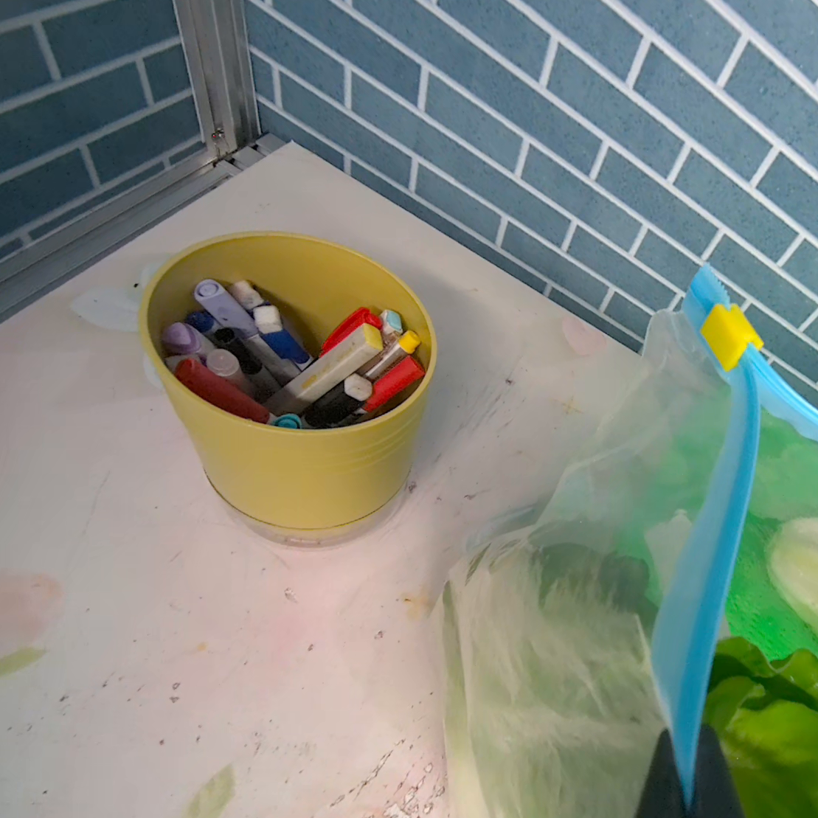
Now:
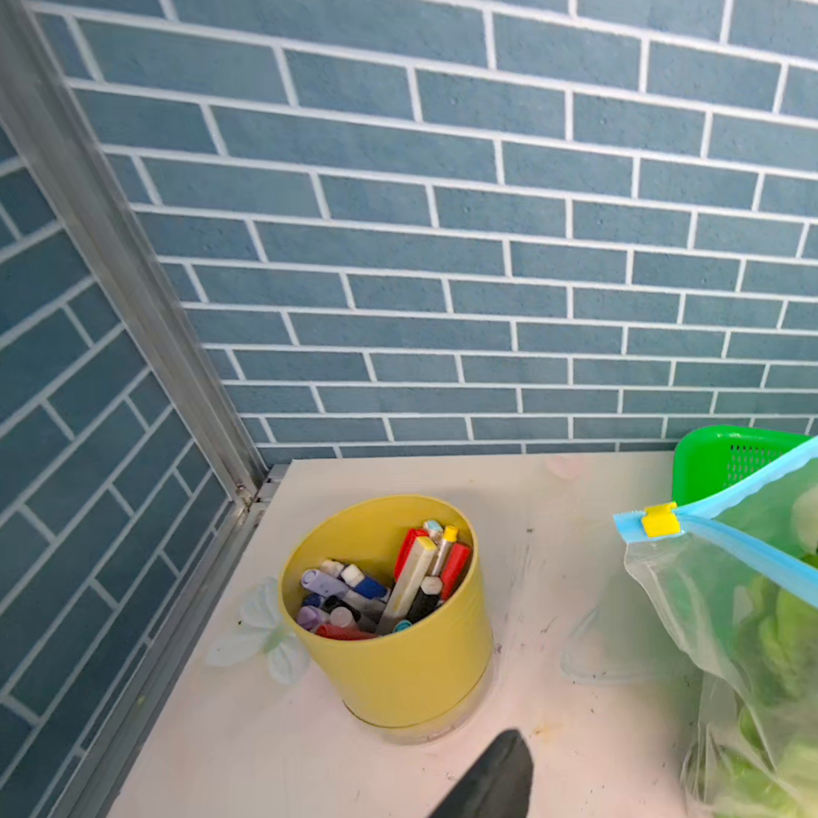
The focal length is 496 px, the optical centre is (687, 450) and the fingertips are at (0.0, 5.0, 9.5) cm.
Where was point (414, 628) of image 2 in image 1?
[305, 434]
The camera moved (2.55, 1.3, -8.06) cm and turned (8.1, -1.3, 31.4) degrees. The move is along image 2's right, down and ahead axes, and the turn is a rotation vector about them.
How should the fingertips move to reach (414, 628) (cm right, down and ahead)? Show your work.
In image 1: (305, 434)
Lens distortion: small, but non-square pixels can throw off triangulation
Estimated depth ≈ 30.0 cm
Right of the camera ≈ -16.5 cm
Down from the camera ≈ 10.0 cm
From the fingertips = (right, down, depth) − fingertips = (-16.5, 10.0, 30.0) − (0.0, 5.0, 9.5) = (-16.5, 5.0, 20.5) cm
Is that point where the fingertips would close? no
